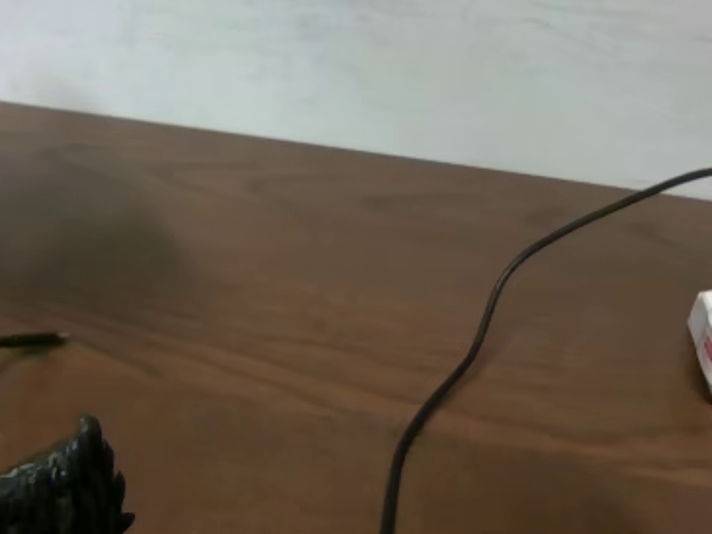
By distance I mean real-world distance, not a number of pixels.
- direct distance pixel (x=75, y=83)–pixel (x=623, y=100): 22 inches.
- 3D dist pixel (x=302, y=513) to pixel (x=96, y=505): 8 inches.
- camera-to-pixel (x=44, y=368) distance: 14 inches.
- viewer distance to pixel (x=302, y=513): 11 inches.
